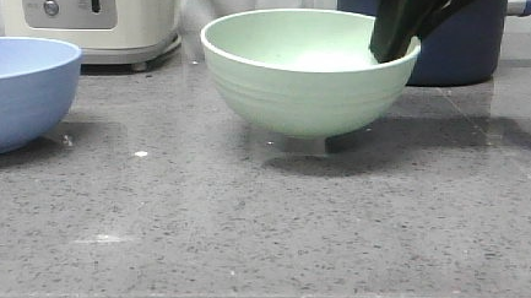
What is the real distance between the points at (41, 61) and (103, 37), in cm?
12.8
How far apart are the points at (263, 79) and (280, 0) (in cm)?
52.4
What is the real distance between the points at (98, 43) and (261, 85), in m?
0.294
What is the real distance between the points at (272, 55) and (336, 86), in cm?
12.8
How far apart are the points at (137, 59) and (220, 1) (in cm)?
31.3
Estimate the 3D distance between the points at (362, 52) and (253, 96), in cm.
12.1
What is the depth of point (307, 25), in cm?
43.3
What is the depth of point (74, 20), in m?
0.555
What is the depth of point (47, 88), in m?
0.362
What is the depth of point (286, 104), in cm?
33.0
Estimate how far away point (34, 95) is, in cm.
35.6
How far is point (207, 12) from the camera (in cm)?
88.3
